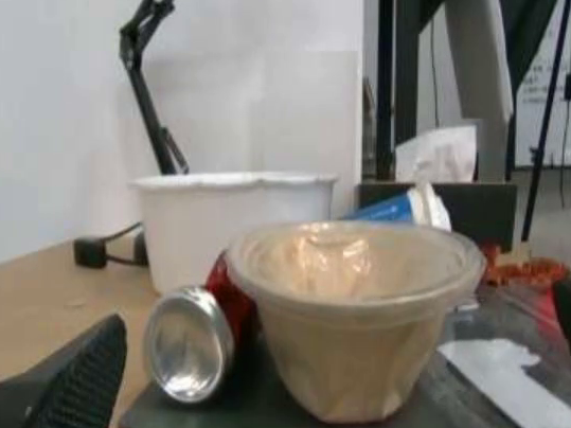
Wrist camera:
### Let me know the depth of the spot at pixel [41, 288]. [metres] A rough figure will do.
Around 0.57 metres.

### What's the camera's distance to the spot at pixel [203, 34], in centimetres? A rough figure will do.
Its depth is about 87 centimetres.

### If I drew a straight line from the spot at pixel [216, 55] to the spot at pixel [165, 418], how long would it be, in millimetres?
That's roughly 659 millimetres.

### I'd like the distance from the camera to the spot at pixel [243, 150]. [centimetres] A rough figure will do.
Around 87 centimetres.

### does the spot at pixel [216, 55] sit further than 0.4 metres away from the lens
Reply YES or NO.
YES.

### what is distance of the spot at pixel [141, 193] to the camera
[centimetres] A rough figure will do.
I'd say 50 centimetres.

